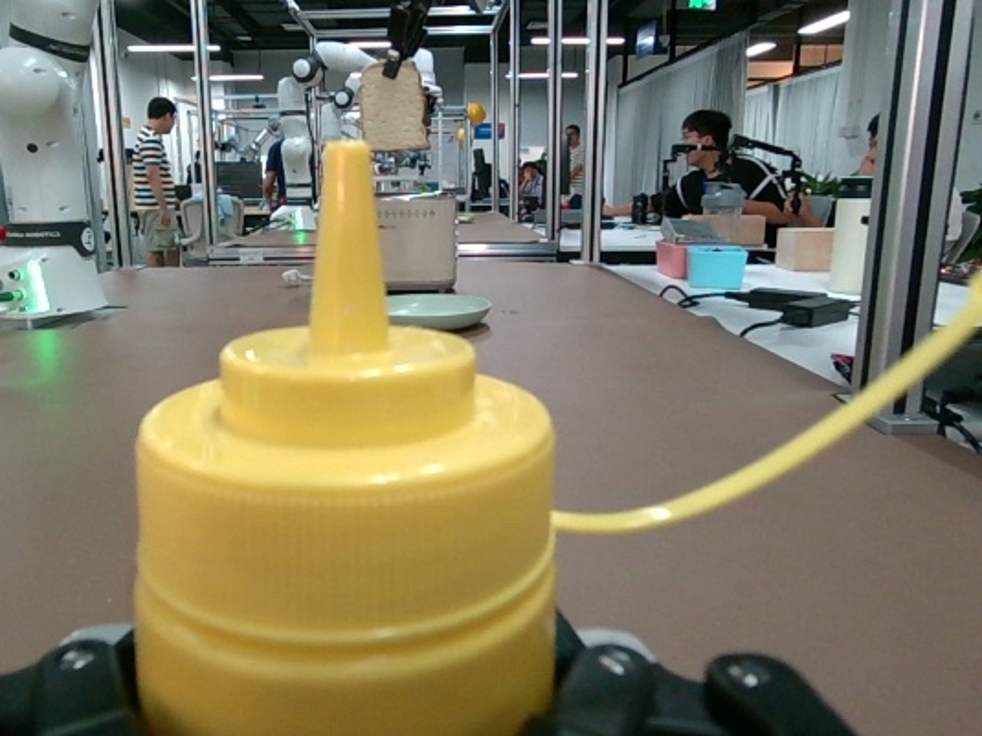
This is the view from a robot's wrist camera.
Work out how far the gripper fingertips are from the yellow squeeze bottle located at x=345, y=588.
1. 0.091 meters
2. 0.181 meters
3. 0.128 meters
1
